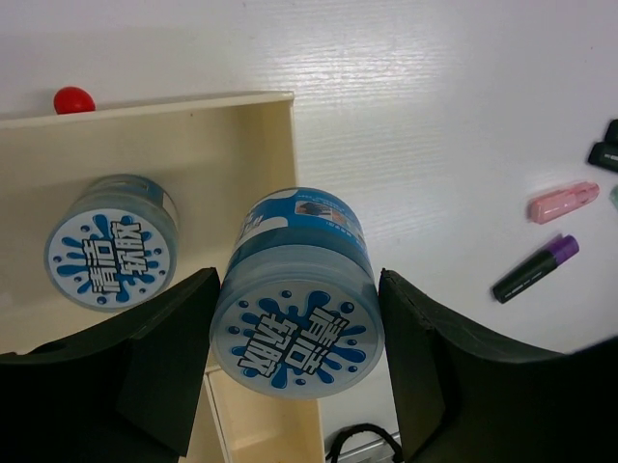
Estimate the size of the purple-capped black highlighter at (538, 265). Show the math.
Real size ≈ 10.7 cm
Endpoints: (495, 296), (575, 240)
Size in the image = sqrt((575 - 495)^2 + (296 - 240)^2) = 98 px
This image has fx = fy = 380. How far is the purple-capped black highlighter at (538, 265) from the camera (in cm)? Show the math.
Distance from the camera = focal length * real size / size in the image = 380 * 10.7 / 98 = 41.5 cm
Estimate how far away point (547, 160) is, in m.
0.375
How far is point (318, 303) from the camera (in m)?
0.124
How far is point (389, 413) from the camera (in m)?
0.429
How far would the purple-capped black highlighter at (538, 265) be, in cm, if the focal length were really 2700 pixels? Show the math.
Distance from the camera = focal length * real size / size in the image = 2700 * 10.7 / 98 = 294.8 cm
